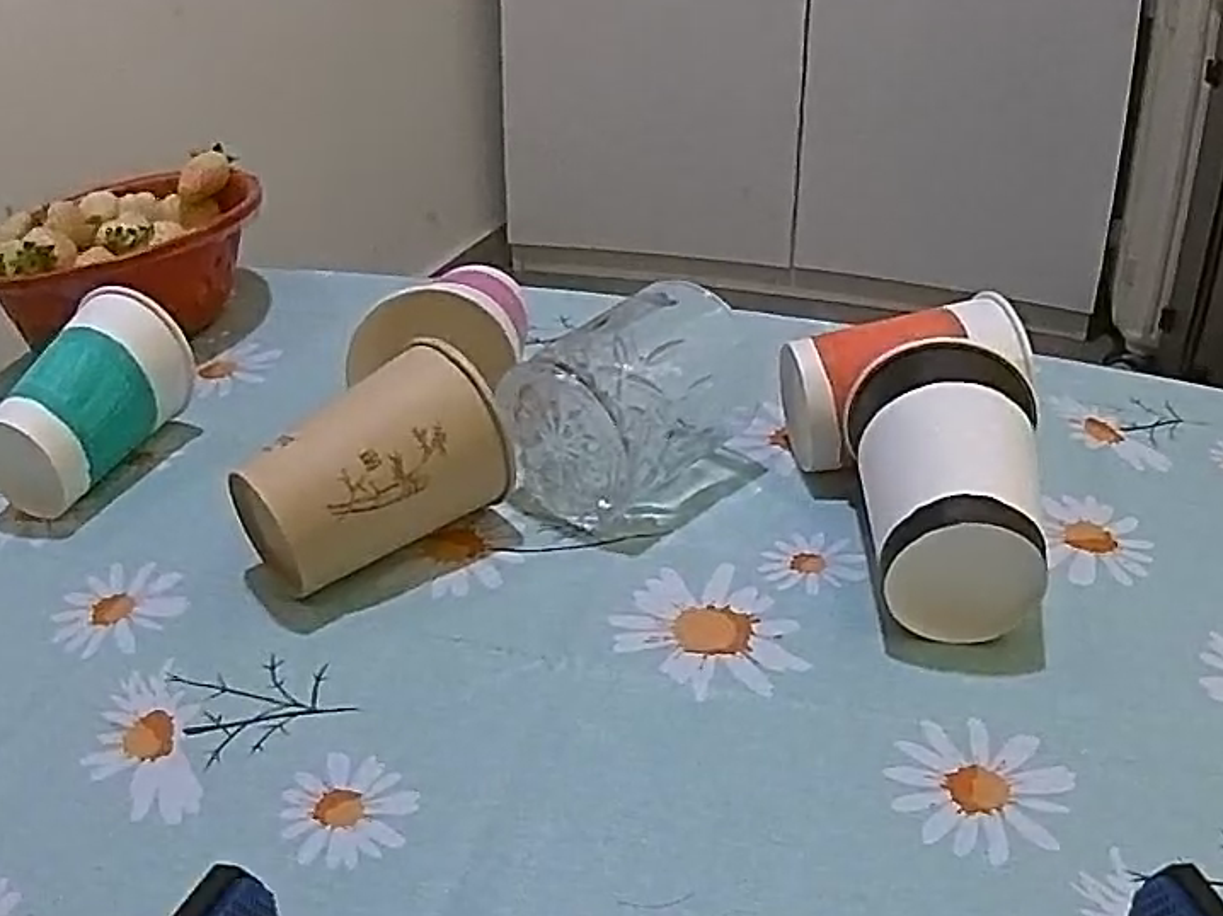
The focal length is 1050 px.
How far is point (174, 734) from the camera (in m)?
0.299
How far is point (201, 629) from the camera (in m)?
0.341
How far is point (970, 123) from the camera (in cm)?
145.0
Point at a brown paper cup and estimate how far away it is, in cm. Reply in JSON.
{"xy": [407, 455], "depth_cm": 34.5}
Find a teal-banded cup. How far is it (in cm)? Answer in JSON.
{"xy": [113, 378], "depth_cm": 39.4}
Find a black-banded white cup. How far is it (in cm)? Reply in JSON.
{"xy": [937, 416], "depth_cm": 34.3}
